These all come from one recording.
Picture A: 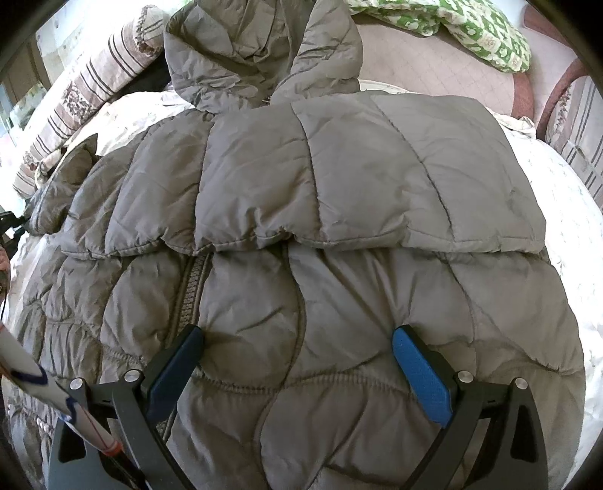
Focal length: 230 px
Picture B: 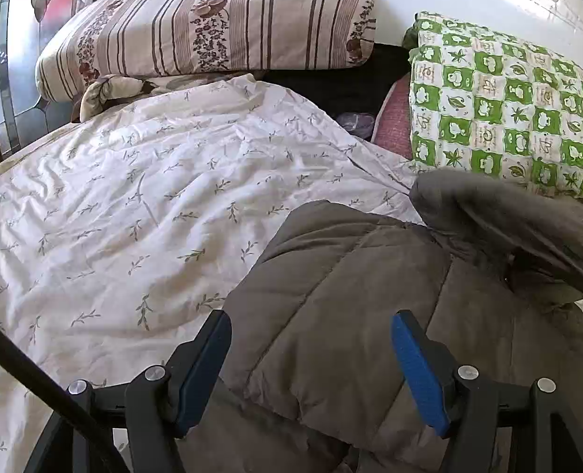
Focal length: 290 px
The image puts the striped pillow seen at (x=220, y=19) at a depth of 0.365 metres.
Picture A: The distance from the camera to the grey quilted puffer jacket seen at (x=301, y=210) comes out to 0.109 metres.
